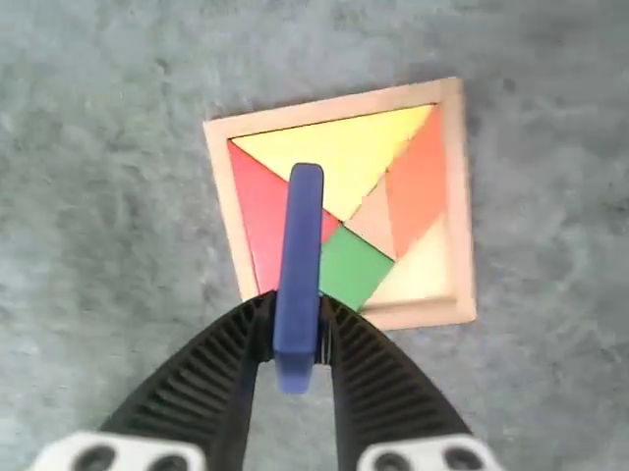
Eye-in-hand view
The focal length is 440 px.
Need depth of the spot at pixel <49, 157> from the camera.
It's 235 mm away.
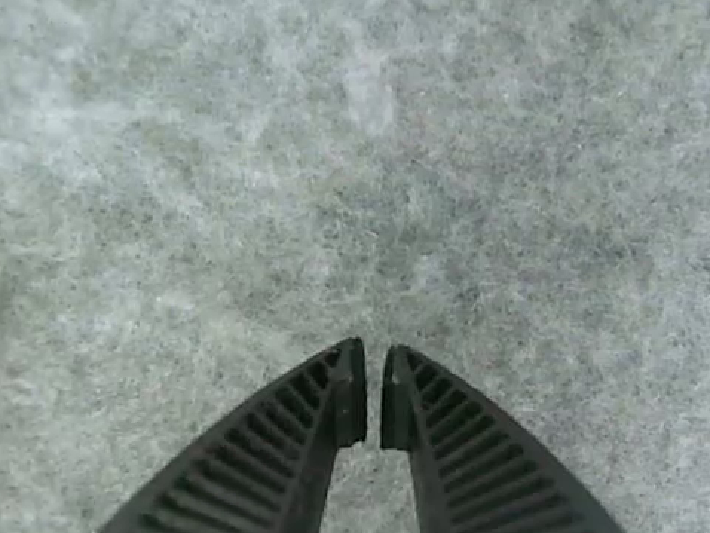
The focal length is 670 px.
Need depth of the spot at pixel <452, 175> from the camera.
It's 157 mm away.
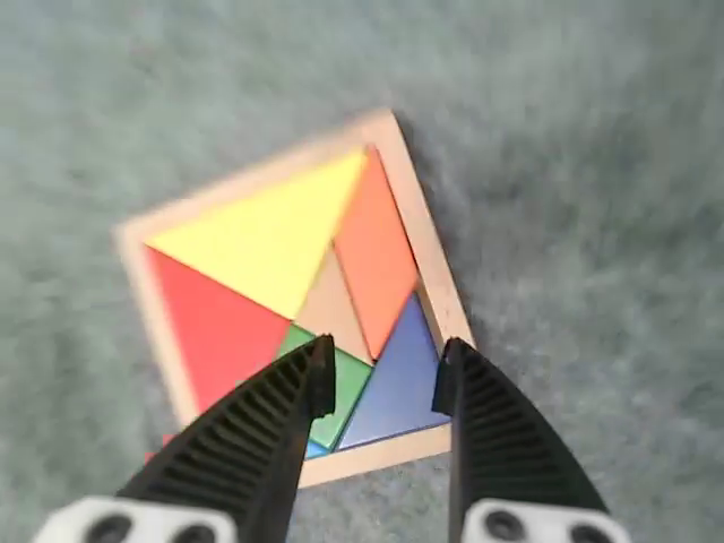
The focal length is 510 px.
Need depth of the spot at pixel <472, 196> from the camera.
It's 185 mm away.
